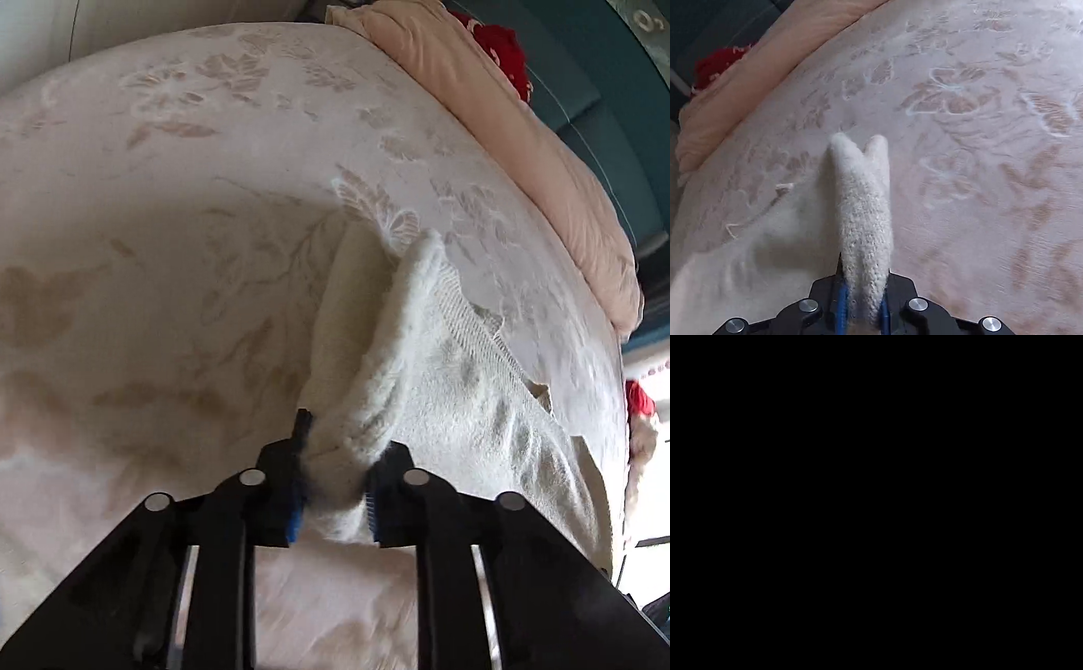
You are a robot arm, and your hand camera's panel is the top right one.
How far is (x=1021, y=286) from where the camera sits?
0.161m

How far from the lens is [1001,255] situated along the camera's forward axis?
0.611 feet

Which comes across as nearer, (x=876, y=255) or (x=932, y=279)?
(x=876, y=255)

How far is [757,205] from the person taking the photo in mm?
415

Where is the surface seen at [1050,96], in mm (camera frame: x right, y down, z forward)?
(240, -109, 257)

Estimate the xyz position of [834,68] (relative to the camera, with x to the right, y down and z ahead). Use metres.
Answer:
(-0.114, -0.287, 0.639)

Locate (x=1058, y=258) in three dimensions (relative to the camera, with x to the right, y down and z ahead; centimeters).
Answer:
(16.5, 7.3, 15.6)

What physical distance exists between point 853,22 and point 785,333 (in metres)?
1.158

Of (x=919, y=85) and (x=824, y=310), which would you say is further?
(x=919, y=85)

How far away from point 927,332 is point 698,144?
1213 millimetres

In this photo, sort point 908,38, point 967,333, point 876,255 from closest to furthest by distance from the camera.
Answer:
point 967,333 < point 876,255 < point 908,38

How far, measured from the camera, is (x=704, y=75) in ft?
3.624

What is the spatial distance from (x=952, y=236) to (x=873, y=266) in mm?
151

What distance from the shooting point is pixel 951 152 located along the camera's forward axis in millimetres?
282

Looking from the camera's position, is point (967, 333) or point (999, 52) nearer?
point (967, 333)

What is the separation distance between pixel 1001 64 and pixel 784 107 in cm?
57.7

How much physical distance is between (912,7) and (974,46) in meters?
0.498

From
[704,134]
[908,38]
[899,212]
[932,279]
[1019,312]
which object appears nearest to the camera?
[1019,312]

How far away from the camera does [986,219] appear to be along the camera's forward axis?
0.214 m

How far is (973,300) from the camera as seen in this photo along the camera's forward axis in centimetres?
17.4

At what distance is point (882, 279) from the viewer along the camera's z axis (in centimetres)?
9.0

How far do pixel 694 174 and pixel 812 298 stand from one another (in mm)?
1221

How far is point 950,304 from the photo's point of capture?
0.180 meters
